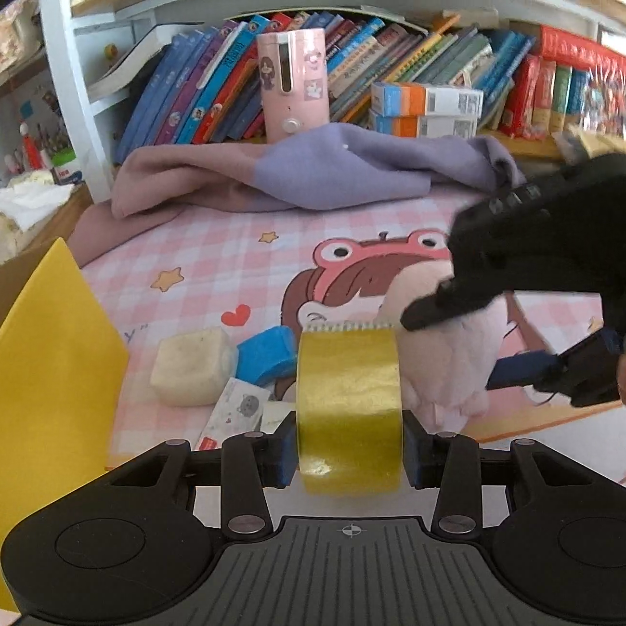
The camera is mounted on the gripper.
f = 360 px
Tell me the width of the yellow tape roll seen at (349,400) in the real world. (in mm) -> ~39 millimetres
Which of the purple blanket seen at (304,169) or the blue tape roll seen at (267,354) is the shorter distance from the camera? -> the blue tape roll
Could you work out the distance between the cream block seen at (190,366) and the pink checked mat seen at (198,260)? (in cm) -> ~16.2 centimetres
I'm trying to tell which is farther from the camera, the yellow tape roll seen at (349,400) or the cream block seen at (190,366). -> the cream block
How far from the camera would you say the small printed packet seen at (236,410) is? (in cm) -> ~20.1 centimetres
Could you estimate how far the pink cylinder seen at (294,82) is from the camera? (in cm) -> ~33.8 centimetres
